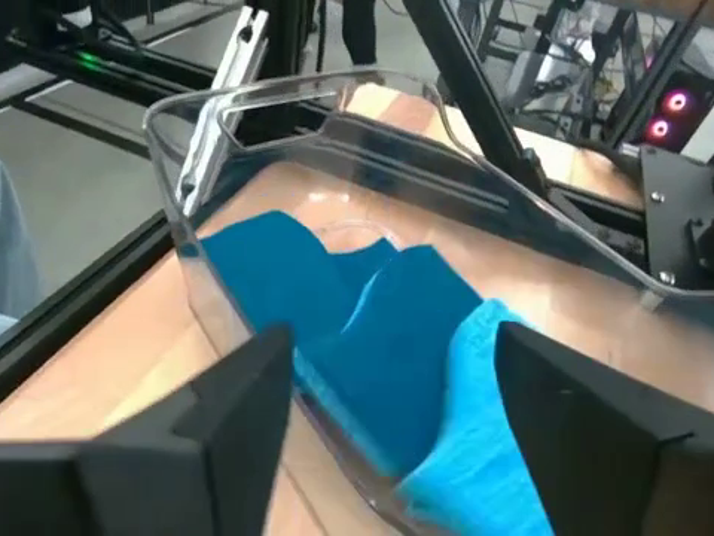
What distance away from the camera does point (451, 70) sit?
0.309 m

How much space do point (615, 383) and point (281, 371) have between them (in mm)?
58

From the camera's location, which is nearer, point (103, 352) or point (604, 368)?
point (604, 368)

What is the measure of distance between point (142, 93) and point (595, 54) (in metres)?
2.660

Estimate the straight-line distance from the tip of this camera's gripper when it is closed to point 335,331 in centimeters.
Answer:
14.5

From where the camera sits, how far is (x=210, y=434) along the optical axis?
2.43 inches

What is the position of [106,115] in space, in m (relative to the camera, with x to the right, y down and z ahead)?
(-1.024, -0.623, 1.914)

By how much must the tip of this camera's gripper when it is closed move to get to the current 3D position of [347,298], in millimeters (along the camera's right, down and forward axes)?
(-12, -1, 159)

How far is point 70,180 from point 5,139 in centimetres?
37.1

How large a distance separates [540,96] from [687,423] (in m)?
2.425

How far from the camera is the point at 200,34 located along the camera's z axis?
2.647 meters

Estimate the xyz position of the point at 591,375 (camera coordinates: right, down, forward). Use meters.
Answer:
(0.036, 0.017, 0.076)

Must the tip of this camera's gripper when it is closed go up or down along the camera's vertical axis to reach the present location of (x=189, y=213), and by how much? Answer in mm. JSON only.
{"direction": "up", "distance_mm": 55}

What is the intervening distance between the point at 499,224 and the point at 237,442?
320mm

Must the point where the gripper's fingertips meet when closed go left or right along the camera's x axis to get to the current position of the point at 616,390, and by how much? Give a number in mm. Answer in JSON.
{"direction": "right", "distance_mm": 31}

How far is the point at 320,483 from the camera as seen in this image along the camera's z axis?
0.702ft

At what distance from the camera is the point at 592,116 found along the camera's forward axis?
2076mm

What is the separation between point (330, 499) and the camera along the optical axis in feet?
0.688

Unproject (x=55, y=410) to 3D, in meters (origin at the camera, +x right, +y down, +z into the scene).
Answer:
(-0.140, 0.066, 0.217)

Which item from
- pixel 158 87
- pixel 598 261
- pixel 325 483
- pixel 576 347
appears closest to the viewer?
pixel 325 483

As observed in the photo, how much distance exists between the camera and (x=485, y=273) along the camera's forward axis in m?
0.334

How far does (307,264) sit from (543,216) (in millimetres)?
183

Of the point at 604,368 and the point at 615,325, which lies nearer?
the point at 604,368

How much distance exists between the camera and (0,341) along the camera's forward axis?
0.763 feet

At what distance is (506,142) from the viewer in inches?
12.79

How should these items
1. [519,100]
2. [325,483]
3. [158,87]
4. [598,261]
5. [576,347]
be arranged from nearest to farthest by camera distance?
[325,483]
[576,347]
[598,261]
[158,87]
[519,100]

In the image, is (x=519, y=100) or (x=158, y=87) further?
(x=519, y=100)
